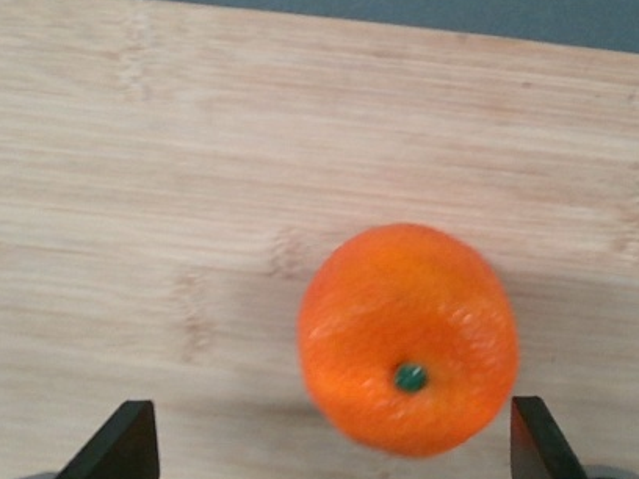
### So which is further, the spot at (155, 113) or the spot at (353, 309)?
the spot at (155, 113)

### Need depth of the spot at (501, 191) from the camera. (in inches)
8.1 inches

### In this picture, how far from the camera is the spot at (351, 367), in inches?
6.8 inches

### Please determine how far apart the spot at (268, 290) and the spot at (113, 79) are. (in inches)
3.6 inches

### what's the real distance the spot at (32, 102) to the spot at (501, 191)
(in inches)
6.6 inches

